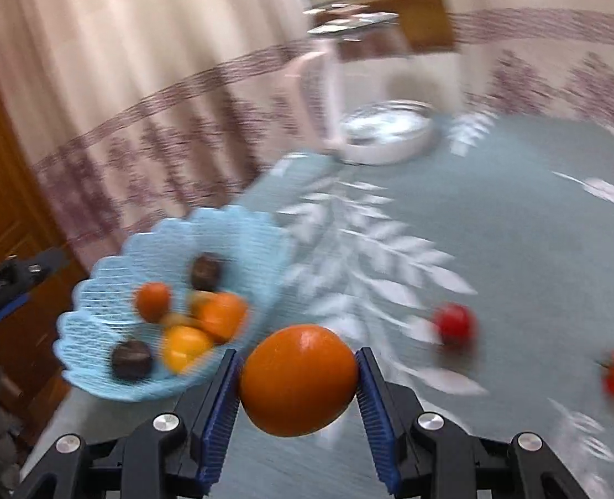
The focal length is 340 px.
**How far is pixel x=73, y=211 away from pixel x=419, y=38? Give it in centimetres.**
Straight-line distance, pixel x=73, y=211 to pixel x=419, y=38: 143.6 cm.

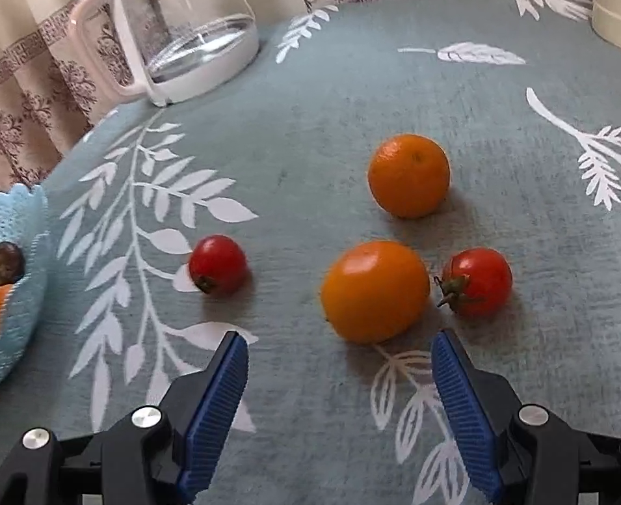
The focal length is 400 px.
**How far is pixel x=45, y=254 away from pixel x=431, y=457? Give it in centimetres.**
Straight-line distance, pixel x=45, y=254 to pixel x=431, y=457: 23.6 cm.

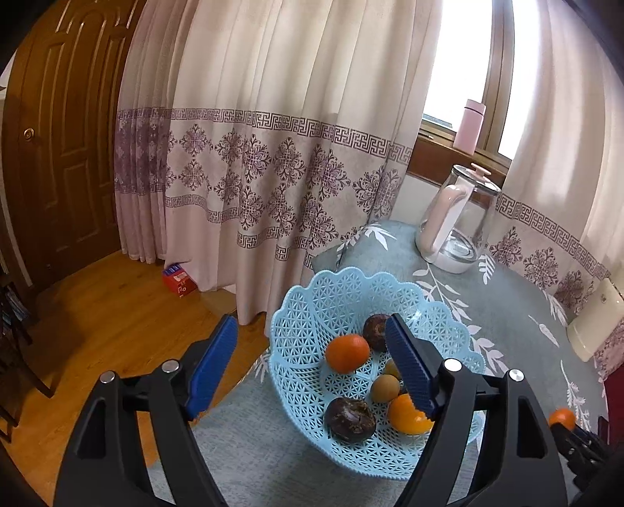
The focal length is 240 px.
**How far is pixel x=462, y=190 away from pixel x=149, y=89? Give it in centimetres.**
Straight-line distance, pixel x=462, y=190 to pixel x=149, y=89: 129.5 cm.

